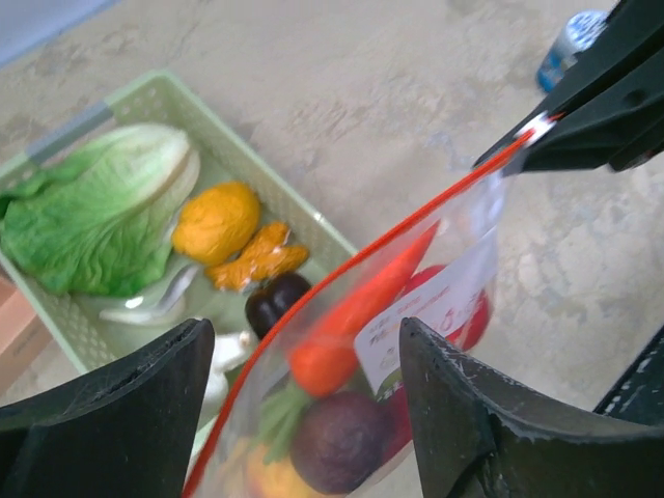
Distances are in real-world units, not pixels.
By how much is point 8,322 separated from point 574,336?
520mm

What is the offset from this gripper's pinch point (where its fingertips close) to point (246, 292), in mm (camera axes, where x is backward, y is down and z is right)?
(-270, 15, -71)

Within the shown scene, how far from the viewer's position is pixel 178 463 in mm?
113

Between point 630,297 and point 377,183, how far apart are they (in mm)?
268

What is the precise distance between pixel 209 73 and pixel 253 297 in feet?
0.99

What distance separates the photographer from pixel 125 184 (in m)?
0.37

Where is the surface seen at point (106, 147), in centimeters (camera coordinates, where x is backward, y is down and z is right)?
(-37.1, -8.5, -19.0)

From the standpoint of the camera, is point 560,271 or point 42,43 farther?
point 42,43

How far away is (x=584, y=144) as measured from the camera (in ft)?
0.80

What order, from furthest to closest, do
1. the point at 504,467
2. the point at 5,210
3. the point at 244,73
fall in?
1. the point at 244,73
2. the point at 5,210
3. the point at 504,467

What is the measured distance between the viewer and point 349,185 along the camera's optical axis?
1.534 ft

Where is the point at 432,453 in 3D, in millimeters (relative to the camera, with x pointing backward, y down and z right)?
(-104, 48, 24)

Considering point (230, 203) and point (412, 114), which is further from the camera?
point (412, 114)

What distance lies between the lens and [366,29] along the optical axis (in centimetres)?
55.3

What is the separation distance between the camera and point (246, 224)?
0.40 m

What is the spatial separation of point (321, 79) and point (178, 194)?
0.22 meters

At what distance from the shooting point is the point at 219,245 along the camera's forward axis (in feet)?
1.28

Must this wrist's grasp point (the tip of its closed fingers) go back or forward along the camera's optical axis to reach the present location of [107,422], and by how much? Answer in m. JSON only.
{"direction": "back", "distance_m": 0.073}

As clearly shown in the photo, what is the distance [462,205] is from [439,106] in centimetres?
32.2

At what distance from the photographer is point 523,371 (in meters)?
0.40

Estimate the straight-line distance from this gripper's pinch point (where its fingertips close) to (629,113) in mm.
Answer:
188

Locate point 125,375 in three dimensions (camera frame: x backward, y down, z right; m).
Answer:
(-0.092, 0.026, -0.043)

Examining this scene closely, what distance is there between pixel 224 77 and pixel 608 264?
0.46 m

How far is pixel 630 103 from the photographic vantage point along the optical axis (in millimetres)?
213

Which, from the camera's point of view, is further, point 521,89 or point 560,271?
point 521,89

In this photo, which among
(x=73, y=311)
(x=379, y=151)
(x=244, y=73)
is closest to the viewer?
(x=73, y=311)

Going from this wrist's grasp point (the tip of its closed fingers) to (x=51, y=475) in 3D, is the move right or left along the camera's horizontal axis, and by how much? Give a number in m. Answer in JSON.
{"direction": "left", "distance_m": 0.029}
